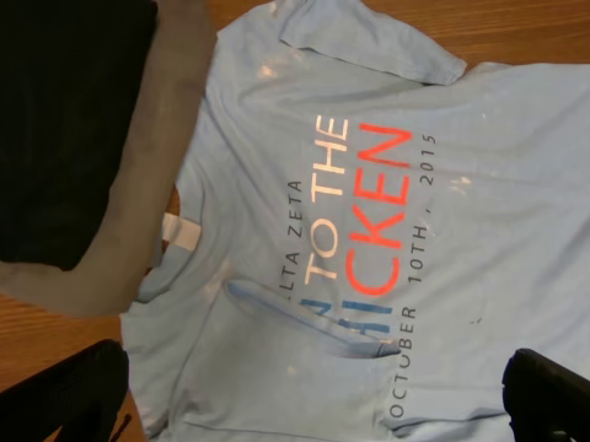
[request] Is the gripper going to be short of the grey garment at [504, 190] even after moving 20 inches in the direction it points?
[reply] nope
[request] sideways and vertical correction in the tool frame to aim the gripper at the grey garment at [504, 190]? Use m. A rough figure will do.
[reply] 0.20 right, 0.09 down
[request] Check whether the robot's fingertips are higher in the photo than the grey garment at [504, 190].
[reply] nope
